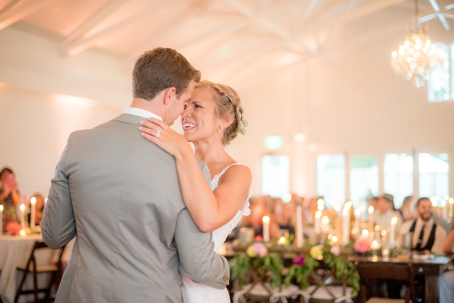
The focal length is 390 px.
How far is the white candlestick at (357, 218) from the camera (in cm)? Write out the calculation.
Endpoints: (357, 207), (357, 232)
Real size ≈ 32.6 cm
Apparent size = 232 - 207 = 25 px
Distance = focal length * real size / apparent size = 390 * 32.6 / 25 = 508.6 cm
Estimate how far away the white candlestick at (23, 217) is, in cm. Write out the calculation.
Endpoints: (22, 203), (22, 228)
Real size ≈ 33.8 cm
Apparent size = 228 - 203 = 25 px
Distance = focal length * real size / apparent size = 390 * 33.8 / 25 = 527.3 cm
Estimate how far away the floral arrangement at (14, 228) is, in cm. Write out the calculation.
Endpoints: (6, 228), (21, 228)
Real size ≈ 20.7 cm
Apparent size = 21 - 6 = 15 px
Distance = focal length * real size / apparent size = 390 * 20.7 / 15 = 538.2 cm
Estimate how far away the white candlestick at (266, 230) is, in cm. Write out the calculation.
Endpoints: (266, 215), (265, 241)
Real size ≈ 30.6 cm
Apparent size = sqrt((266 - 265)^2 + (241 - 215)^2) = 26 px
Distance = focal length * real size / apparent size = 390 * 30.6 / 26 = 459.0 cm
